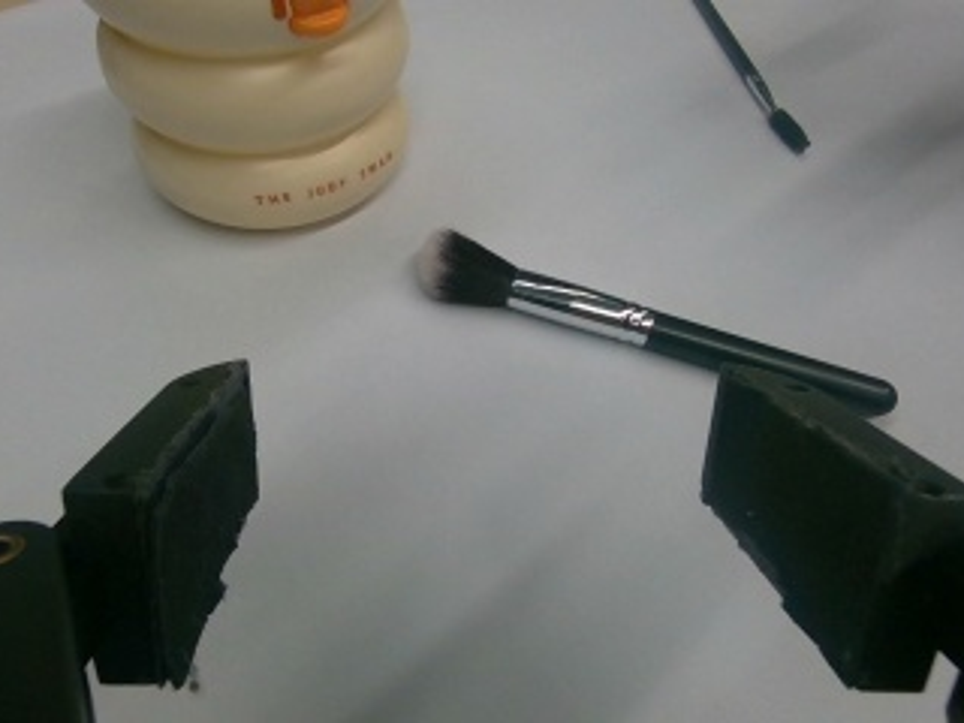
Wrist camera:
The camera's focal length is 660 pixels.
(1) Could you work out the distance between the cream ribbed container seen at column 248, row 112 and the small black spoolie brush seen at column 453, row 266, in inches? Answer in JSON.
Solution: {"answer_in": 3.1}
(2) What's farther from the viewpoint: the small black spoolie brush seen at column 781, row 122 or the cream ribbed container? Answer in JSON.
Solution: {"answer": "small black spoolie brush"}
